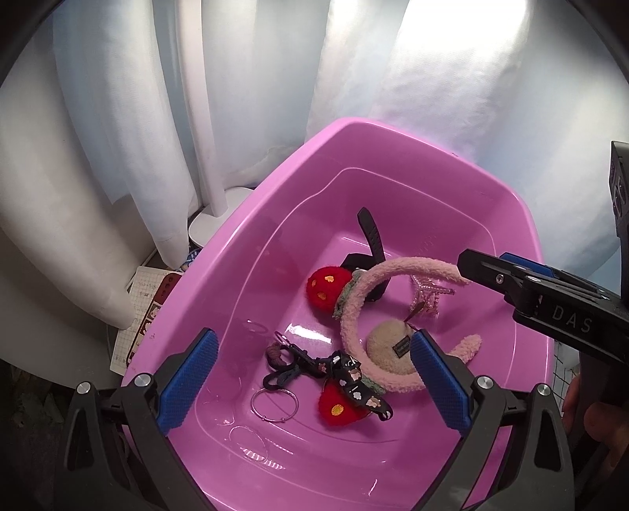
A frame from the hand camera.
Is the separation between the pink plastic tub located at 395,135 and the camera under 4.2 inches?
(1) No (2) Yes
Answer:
(1) No
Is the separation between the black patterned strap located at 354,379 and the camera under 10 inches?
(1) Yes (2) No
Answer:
(1) Yes
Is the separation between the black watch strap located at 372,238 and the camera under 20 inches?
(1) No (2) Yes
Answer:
(2) Yes
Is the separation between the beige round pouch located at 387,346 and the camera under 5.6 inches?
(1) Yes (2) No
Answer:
(2) No
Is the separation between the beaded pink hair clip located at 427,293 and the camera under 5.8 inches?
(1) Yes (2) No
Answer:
(2) No
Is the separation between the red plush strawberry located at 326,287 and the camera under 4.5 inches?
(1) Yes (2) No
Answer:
(2) No
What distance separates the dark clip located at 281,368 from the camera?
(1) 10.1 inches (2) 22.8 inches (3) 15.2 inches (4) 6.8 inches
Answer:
(1) 10.1 inches
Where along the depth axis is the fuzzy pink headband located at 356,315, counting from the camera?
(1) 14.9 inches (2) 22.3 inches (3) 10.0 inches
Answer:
(3) 10.0 inches
